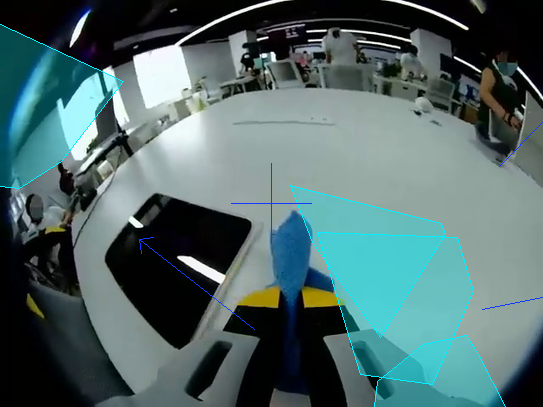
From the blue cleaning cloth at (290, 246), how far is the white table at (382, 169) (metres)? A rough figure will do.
0.21 m
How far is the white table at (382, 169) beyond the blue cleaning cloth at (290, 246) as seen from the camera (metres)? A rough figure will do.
0.13 m
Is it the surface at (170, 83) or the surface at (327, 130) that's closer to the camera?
the surface at (327, 130)
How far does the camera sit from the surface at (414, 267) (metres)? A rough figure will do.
0.13 m
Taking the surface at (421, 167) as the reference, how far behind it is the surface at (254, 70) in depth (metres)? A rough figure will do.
2.98 m
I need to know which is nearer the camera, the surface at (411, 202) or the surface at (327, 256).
the surface at (327, 256)
